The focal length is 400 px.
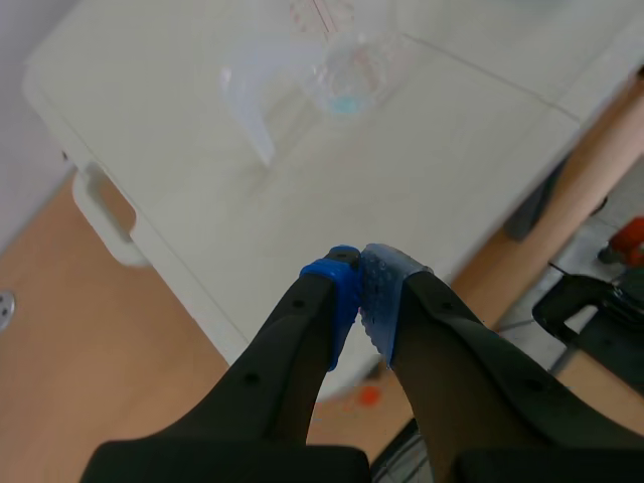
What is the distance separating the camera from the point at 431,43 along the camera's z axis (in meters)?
0.291

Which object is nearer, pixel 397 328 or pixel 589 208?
pixel 397 328

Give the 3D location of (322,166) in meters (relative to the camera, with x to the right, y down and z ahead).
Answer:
(-0.002, -0.061, 0.291)

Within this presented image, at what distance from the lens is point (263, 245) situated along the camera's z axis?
0.286 m

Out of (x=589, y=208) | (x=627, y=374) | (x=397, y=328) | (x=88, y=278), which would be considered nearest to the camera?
(x=397, y=328)

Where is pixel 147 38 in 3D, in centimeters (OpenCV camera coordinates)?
(-18.3, -21.8, 40.4)

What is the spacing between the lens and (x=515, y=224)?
412 mm

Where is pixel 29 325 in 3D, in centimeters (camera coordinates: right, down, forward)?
(-49.2, 12.6, 65.2)

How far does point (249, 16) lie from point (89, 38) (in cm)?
20.9

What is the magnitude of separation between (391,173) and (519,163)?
0.263ft

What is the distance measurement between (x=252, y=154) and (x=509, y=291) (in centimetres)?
31.5

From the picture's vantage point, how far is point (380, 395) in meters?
0.448

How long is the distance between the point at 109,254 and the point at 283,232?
48.6 centimetres

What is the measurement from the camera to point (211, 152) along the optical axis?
32.9cm

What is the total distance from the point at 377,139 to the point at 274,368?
0.788 feet

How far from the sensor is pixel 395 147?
27.6cm

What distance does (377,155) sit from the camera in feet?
0.915

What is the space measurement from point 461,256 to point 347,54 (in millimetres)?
184

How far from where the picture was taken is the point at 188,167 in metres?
0.332

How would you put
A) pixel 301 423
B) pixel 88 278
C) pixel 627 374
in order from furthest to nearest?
pixel 88 278 → pixel 627 374 → pixel 301 423

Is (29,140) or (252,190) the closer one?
(252,190)

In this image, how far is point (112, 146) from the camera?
0.371 meters

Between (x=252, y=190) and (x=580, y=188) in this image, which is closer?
(x=252, y=190)
